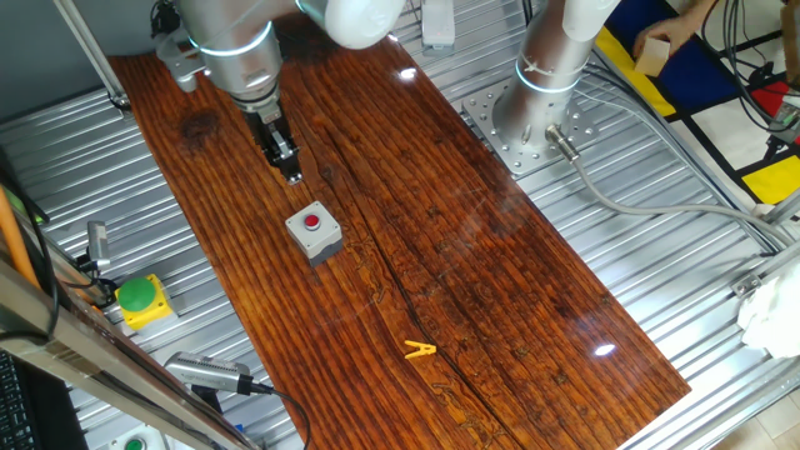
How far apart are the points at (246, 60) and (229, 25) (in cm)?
6.1
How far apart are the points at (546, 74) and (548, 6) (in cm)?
13.0
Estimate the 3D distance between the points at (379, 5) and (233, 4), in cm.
15.8
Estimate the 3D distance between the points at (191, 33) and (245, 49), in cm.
6.1
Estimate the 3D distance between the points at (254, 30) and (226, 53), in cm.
4.2
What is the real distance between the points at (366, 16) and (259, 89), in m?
0.201
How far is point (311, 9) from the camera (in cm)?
62.2
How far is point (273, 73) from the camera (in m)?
0.739
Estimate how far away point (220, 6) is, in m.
0.615
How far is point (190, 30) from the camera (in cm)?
65.4
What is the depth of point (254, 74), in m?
0.715
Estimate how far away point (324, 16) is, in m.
0.609
